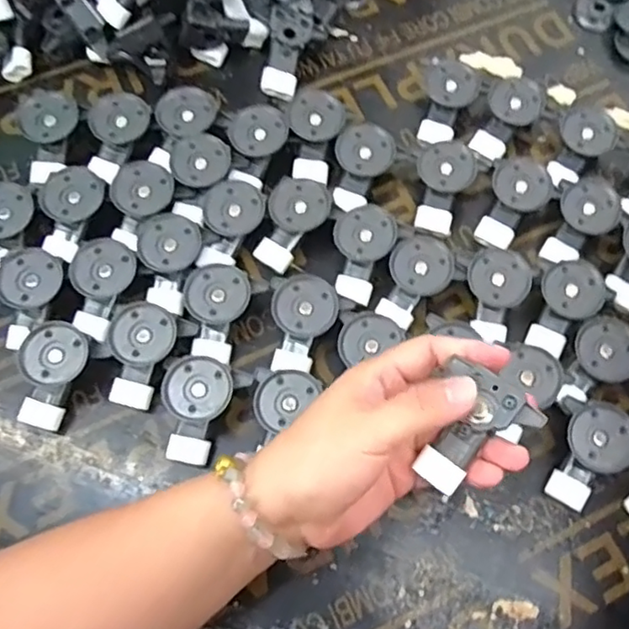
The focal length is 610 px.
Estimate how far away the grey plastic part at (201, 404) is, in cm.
39.6
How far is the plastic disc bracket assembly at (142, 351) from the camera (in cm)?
40.5
